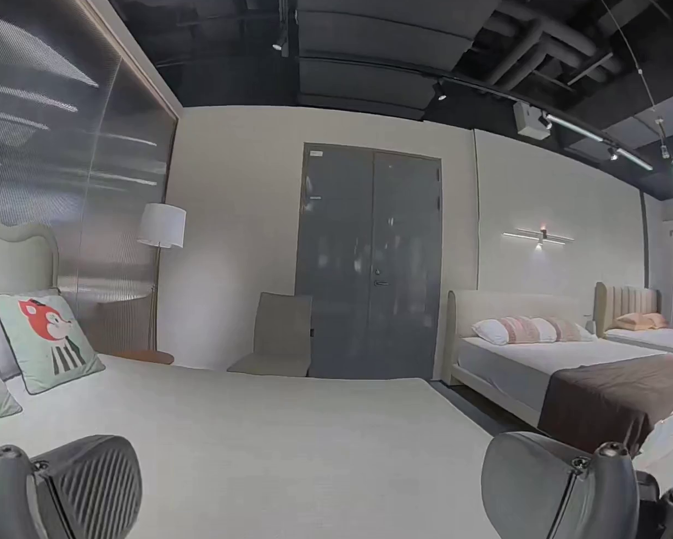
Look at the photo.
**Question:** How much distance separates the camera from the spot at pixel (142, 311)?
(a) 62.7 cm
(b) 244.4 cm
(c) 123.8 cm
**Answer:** b

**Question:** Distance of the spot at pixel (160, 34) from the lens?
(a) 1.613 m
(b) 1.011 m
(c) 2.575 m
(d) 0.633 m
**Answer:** c

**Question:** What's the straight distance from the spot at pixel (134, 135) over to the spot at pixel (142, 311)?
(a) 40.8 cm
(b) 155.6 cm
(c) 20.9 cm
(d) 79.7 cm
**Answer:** b

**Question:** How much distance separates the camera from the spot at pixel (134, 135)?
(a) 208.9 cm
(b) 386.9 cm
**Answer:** a

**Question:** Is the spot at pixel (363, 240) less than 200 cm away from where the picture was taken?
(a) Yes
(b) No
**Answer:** b

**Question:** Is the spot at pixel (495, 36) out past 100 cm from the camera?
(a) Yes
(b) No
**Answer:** a

